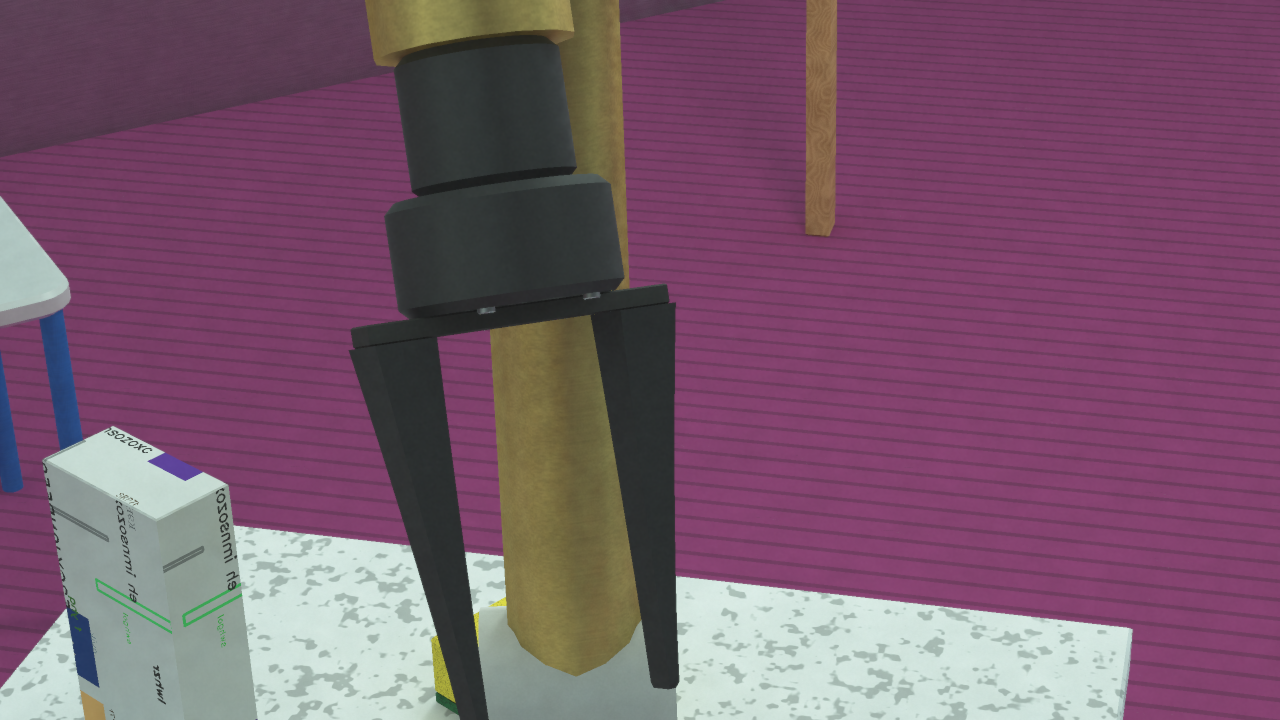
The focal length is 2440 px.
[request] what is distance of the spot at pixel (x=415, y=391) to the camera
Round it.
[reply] 0.7 m
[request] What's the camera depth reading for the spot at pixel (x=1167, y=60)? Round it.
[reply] 4.6 m
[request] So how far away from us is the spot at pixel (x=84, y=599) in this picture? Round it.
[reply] 1.2 m
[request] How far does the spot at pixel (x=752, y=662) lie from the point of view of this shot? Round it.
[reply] 1.3 m
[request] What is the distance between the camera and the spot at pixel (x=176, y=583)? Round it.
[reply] 1.2 m
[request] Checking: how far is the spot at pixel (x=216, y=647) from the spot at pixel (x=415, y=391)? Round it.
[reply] 0.6 m
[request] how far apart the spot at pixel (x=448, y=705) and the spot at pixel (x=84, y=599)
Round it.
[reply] 0.2 m
